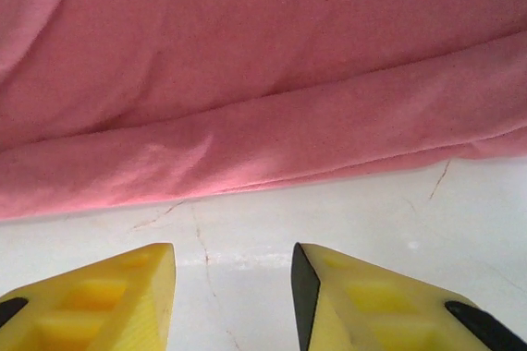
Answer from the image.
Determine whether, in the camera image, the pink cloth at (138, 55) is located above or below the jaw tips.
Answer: above
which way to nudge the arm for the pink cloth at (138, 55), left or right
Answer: left
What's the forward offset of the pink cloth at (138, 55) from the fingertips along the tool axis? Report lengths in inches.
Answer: 4.5 inches
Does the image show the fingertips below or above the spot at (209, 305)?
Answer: above
